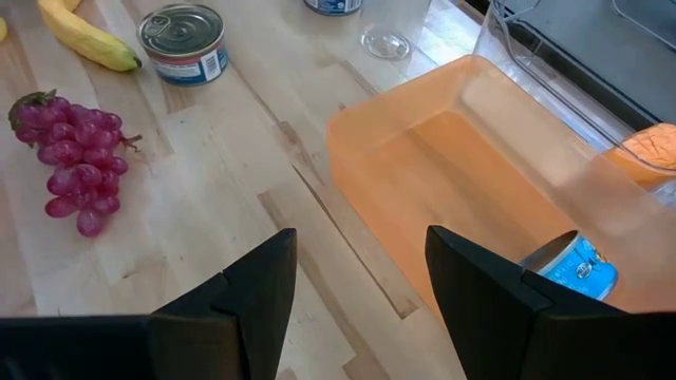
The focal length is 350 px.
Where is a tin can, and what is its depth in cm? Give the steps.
Position in the image: (182, 27)
Edge pixels: (145, 50), (223, 39)
Size in the image = sqrt((223 - 145)**2 + (50 - 39)**2) = 79 px
Real size ~ 7.7 cm
Distance from the camera = focal length * real size / size in the image = 350 * 7.7 / 79 = 34.1 cm
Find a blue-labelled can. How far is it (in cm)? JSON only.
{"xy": [566, 262], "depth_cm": 21.0}
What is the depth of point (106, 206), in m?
0.27
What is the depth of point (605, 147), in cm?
37.4
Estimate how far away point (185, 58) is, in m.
0.34
